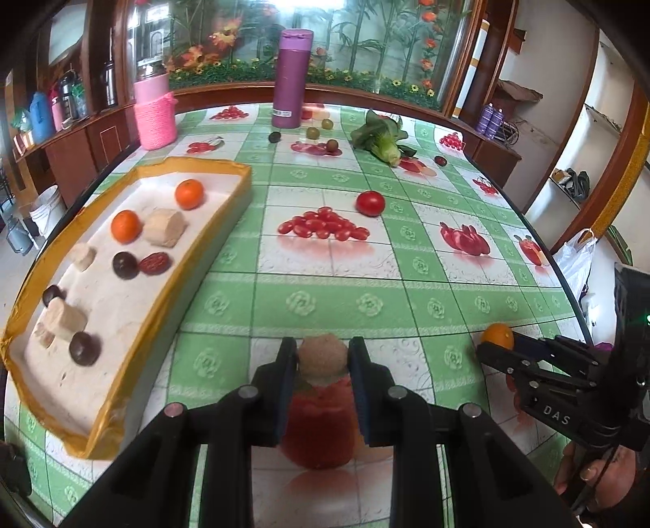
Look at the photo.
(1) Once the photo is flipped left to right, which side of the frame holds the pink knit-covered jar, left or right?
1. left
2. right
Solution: 2
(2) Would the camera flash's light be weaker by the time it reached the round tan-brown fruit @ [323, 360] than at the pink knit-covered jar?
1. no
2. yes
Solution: 1
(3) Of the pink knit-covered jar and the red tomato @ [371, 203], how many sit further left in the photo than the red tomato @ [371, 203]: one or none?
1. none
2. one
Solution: 2
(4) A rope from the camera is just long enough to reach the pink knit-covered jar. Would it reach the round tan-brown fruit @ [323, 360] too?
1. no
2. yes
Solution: 2
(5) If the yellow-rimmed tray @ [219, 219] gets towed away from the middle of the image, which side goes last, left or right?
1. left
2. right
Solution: 2
